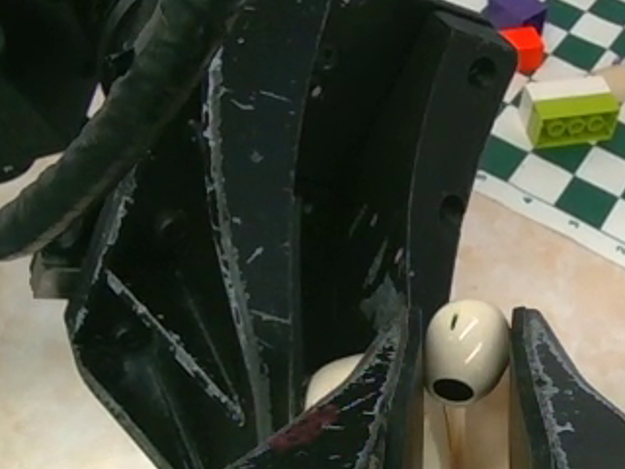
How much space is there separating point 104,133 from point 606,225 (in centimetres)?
50.3

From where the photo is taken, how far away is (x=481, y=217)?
573mm

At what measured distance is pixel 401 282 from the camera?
18.4 cm

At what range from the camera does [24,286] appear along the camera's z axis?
0.549 m

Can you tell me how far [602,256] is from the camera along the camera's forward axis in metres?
0.550

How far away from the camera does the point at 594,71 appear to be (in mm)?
664

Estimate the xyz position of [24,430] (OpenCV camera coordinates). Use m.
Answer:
(-0.148, 0.104, 0.492)

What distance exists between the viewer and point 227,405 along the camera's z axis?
17.4 cm

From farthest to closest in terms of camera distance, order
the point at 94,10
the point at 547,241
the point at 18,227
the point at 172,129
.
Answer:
the point at 547,241, the point at 94,10, the point at 172,129, the point at 18,227

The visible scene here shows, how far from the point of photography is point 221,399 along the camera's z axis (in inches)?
6.91

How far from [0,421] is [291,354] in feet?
1.229

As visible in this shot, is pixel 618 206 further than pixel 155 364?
Yes

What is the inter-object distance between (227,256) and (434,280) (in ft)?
0.158

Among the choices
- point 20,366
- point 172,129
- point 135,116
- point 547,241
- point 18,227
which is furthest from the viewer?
point 547,241

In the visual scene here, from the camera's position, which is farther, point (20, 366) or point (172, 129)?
point (20, 366)

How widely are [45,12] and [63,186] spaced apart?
150 mm

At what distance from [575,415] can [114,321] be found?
127mm

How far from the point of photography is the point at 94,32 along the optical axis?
0.817 feet

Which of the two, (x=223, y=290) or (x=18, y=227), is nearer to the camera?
(x=18, y=227)

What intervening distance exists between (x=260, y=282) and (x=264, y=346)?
12mm

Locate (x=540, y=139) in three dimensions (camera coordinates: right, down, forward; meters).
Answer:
(0.168, -0.070, 0.605)

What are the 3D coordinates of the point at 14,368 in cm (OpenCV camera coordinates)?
(-16.1, 7.4, 51.5)

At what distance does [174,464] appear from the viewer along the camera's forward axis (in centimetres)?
18.4
